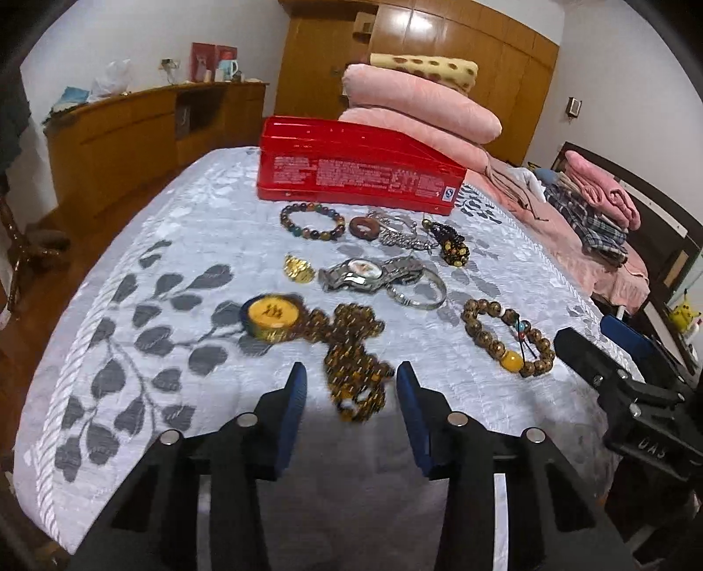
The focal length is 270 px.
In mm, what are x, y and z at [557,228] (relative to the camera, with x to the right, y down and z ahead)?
(805, -276, 807)

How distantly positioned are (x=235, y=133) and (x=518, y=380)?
2653 millimetres

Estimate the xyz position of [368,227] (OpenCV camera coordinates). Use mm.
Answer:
(16, -69, 252)

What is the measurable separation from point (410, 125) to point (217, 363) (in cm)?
104.8

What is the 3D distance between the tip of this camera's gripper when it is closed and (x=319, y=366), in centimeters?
1.7

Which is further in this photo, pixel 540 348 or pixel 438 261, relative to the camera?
pixel 438 261

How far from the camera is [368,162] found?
0.836 feet

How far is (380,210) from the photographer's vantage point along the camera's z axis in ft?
0.960

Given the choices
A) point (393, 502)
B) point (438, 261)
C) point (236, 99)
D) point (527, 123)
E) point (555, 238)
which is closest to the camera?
point (393, 502)

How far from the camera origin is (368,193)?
0.924 ft

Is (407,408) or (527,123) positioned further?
(527,123)

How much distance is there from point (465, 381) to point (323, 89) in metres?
4.068

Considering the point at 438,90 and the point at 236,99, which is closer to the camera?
the point at 438,90

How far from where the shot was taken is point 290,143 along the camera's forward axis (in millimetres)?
222

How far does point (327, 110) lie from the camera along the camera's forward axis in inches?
122.35

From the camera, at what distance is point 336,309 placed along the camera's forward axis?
154 millimetres

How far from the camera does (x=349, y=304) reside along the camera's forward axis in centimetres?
17.2

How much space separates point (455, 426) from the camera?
0.071 metres

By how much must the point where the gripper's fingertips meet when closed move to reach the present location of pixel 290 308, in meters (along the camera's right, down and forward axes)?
(-0.034, -0.029, 0.018)

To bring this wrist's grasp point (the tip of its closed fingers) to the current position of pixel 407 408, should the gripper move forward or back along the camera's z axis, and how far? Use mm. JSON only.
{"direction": "back", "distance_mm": 34}

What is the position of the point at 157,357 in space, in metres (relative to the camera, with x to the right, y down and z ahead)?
(-0.101, 0.031, 0.112)

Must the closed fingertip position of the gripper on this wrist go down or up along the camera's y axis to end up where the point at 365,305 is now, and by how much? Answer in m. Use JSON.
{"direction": "up", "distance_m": 0.030}

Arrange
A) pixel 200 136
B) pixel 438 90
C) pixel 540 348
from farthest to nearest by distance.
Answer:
pixel 200 136
pixel 438 90
pixel 540 348

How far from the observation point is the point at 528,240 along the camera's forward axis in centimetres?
35.3

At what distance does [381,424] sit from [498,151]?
376.9 cm

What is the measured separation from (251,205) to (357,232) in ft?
0.368

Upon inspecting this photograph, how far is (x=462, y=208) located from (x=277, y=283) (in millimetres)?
322
